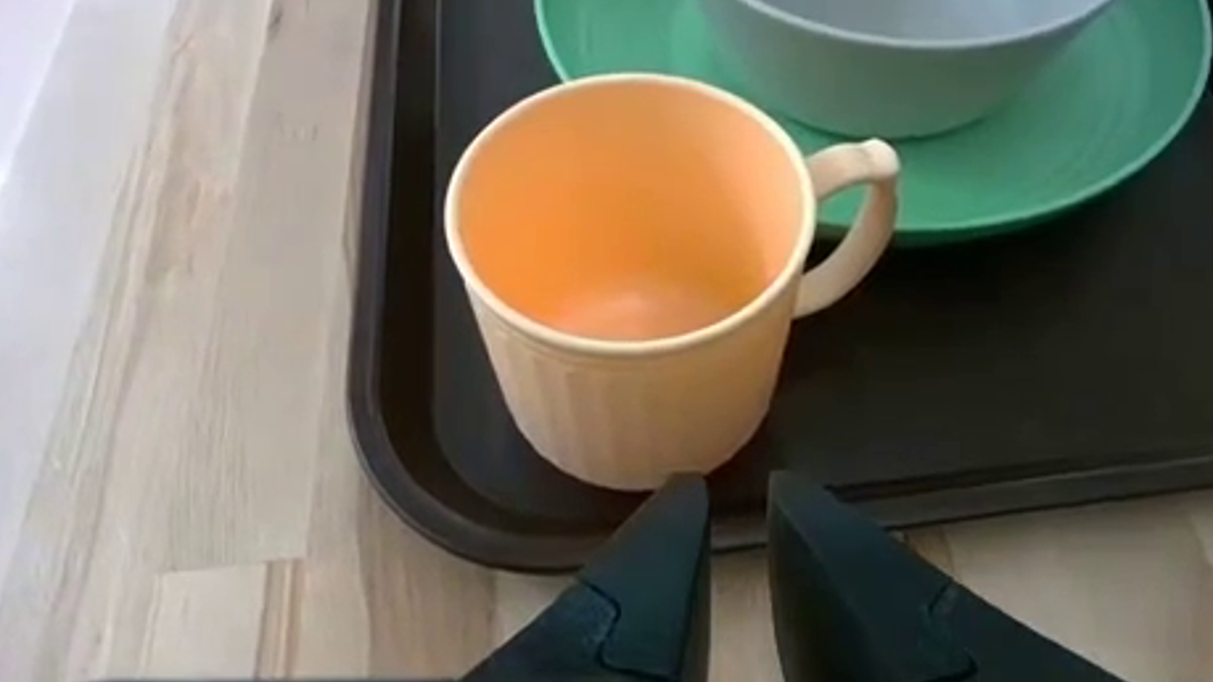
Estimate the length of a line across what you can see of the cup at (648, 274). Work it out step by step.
Real size ≈ 11.1 cm
Opposite edges: (582, 480), (709, 88)
Size in the image = √((709 - 582)² + (480 - 88)²) = 412 px
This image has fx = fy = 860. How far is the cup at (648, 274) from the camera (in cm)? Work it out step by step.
Depth = focal length × real size / size in the image = 860 × 11.1 / 412 = 23.2 cm
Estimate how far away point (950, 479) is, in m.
0.252
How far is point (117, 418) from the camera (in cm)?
27.1
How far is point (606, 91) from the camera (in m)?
0.217
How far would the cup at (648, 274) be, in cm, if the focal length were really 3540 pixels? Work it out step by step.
Depth = focal length × real size / size in the image = 3540 × 11.1 / 412 = 95.4 cm
